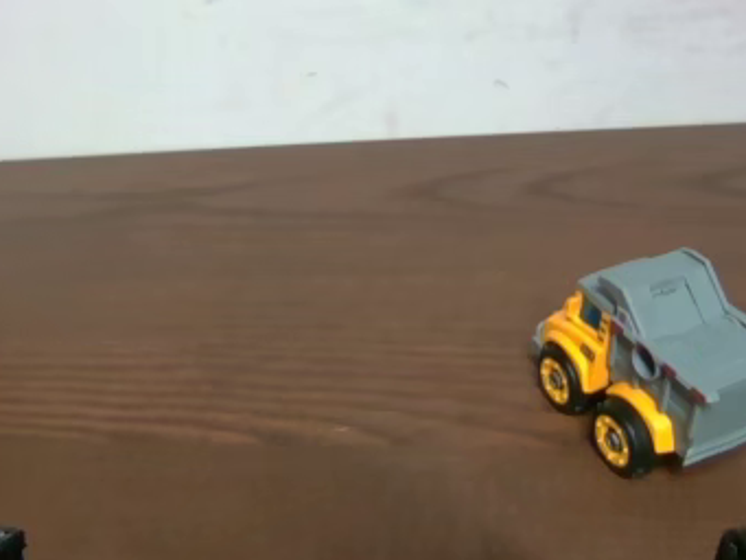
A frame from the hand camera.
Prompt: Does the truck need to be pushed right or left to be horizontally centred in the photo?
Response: left

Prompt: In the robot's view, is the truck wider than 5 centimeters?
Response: yes

